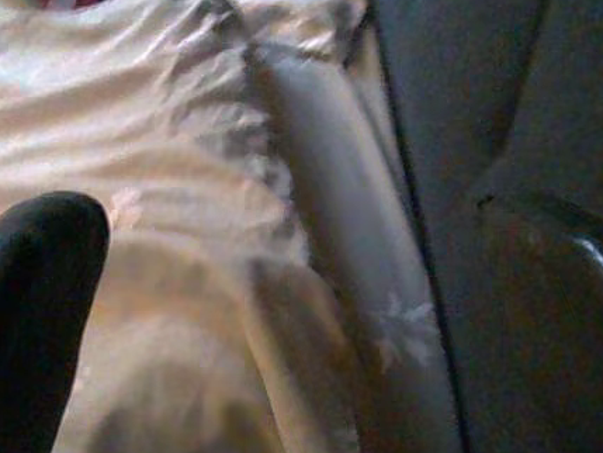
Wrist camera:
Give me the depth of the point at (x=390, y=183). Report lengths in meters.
It's about 0.553 m away.

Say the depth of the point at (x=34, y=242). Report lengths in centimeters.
The depth is 7.2 cm.

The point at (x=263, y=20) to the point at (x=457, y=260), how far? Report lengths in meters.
Around 0.474 m, point to point.

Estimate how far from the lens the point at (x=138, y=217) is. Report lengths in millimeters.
343 mm or so.

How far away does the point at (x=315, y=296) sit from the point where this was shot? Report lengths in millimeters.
I'd say 291 mm.

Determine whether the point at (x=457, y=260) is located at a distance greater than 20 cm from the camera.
yes

